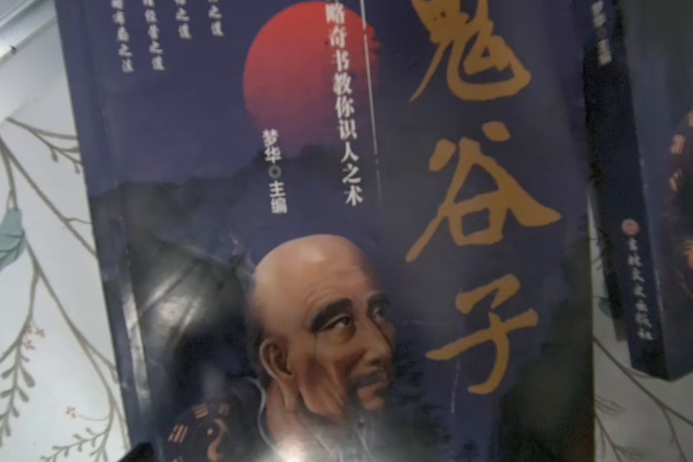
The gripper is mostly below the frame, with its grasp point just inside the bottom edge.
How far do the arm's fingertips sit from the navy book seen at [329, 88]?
9.3 cm
